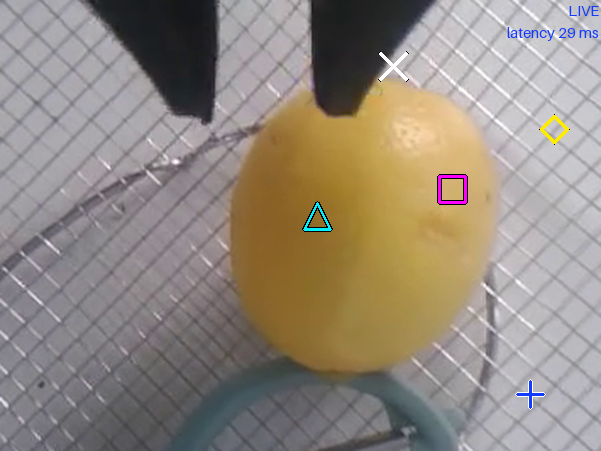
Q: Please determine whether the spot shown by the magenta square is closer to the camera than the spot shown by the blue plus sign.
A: Yes.
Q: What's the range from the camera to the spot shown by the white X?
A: Around 9.0in.
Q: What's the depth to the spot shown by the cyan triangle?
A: Around 6.1in.
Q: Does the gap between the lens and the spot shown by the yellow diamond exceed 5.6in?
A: Yes.
